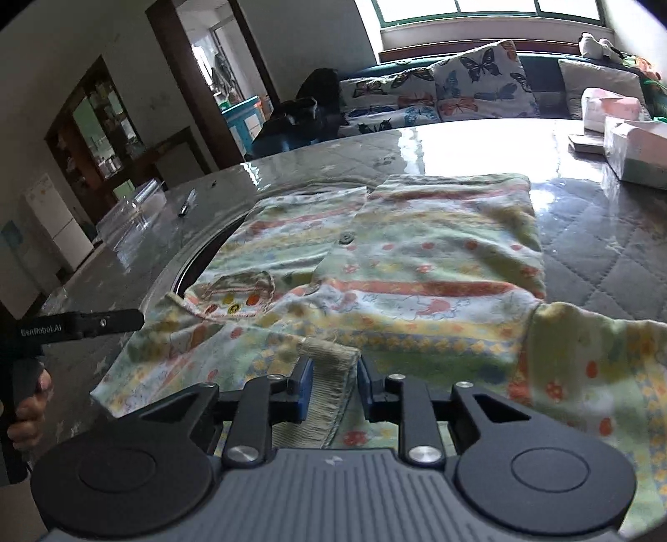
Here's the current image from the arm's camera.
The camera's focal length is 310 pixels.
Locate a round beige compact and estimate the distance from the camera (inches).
I'd need a view that shows the round beige compact, and this one doesn't.

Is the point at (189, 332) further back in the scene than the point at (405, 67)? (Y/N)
N

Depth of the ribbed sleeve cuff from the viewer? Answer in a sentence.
The ribbed sleeve cuff is at a depth of 5.7 in.

